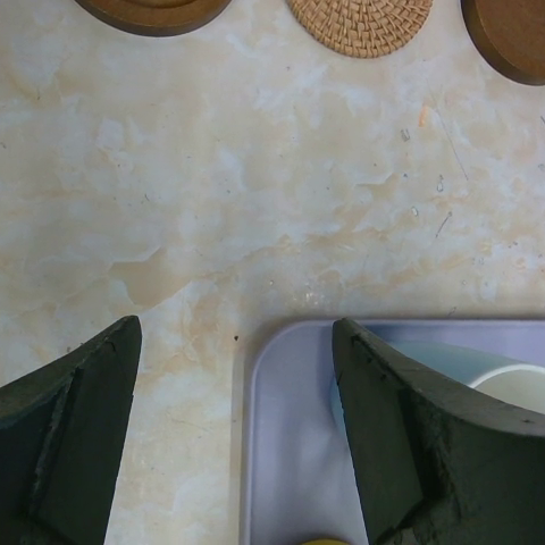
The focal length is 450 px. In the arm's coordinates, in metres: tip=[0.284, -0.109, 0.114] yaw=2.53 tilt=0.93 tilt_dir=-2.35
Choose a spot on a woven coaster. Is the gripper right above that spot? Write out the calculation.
Woven coaster: at (366, 28)
Going straight down, the gripper lands at: (201, 315)
Gap right in the picture: about 0.096 m
Gap up in the picture: about 0.168 m
Picture right, in the arm's axes = (cos(yaw), sin(yaw)) = (cos(2.53), sin(2.53)) = (-0.819, 0.574)
Picture up, in the arm's axes = (-sin(yaw), cos(yaw)) = (-0.574, -0.819)
Move = gap right * picture right + gap up * picture up = 0.096 * (-0.819, 0.574) + 0.168 * (-0.574, -0.819) = (-0.175, -0.082) m
Goal = tip + move = (0.284, -0.109) + (-0.175, -0.082) = (0.109, -0.191) m
Distance to move = sqrt((-0.175)^2 + (-0.082)^2) = 0.193 m
Lined up (within 0.02 m)? 0.193 >= 0.02, so no
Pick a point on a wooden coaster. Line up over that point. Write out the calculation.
Wooden coaster: at (535, 40)
Going straight down, the gripper lands at: (201, 315)
Gap right in the picture: about 0.212 m
Gap up in the picture: about 0.172 m
Picture right, in the arm's axes = (cos(yaw), sin(yaw)) = (cos(2.53), sin(2.53)) = (-0.819, 0.574)
Picture up, in the arm's axes = (-sin(yaw), cos(yaw)) = (-0.574, -0.819)
Move = gap right * picture right + gap up * picture up = 0.212 * (-0.819, 0.574) + 0.172 * (-0.574, -0.819) = (-0.272, -0.019) m
Goal = tip + move = (0.284, -0.109) + (-0.272, -0.019) = (0.012, -0.128) m
Distance to move = sqrt((-0.272)^2 + (-0.019)^2) = 0.273 m
Already lined up (within 0.02 m)? 0.273 >= 0.02, so no
